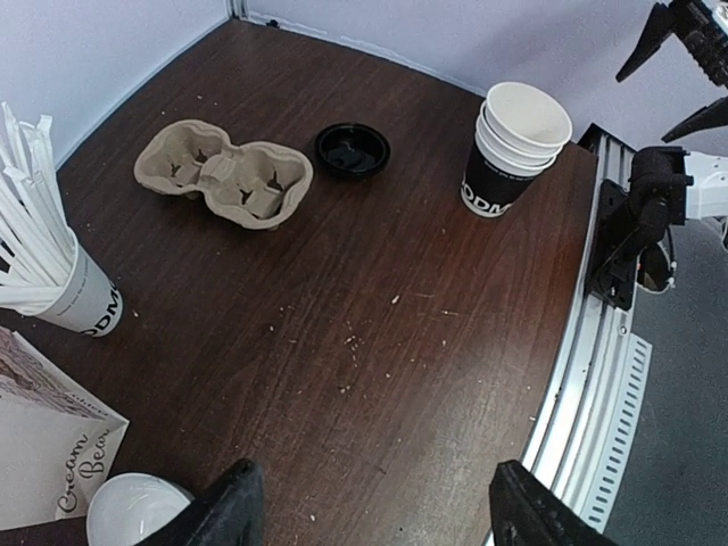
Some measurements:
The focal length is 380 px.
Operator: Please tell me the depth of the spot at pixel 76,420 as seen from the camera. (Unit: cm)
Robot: 22.4 cm or so.
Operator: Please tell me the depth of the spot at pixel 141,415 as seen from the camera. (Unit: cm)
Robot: 30.9 cm or so.
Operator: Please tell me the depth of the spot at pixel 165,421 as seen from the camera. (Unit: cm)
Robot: 31.1 cm or so.
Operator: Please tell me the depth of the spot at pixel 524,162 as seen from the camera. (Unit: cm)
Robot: 32.5 cm or so.
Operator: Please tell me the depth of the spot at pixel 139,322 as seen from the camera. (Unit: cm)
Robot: 34.5 cm or so.
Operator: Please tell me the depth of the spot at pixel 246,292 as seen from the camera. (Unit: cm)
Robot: 37.0 cm or so.
